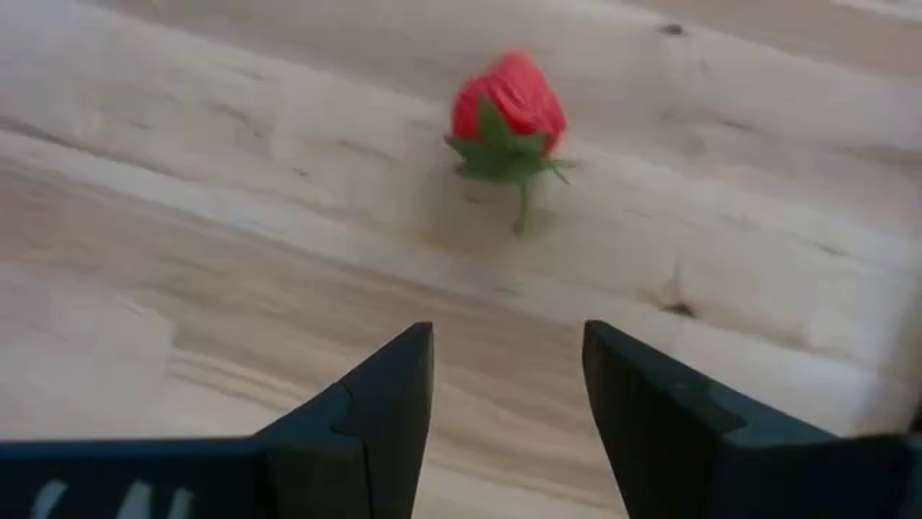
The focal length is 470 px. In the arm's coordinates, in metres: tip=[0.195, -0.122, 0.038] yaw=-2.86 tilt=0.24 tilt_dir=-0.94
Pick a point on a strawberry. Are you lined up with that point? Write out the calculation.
Strawberry: pixel (506, 111)
Going straight down, the gripper lands at: (513, 294)
Offset right in the picture ≈ -0.004 m
Offset up in the picture ≈ 0.056 m
Picture right, in the arm's axes = (cos(yaw), sin(yaw)) = (cos(-2.86), sin(-2.86)) = (-0.961, -0.278)
Picture up, in the arm's axes = (-sin(yaw), cos(yaw)) = (0.278, -0.961)
Move = offset right * picture right + offset up * picture up = -0.004 * (-0.961, -0.278) + 0.056 * (0.278, -0.961) = (0.019, -0.053) m
Target = tip + move = (0.195, -0.122) + (0.019, -0.053) = (0.214, -0.175) m
Length of the move = sqrt(0.019^2 + (-0.053)^2) = 0.056 m
Lined up (within 0.02 m)? 0.056 >= 0.02, so no
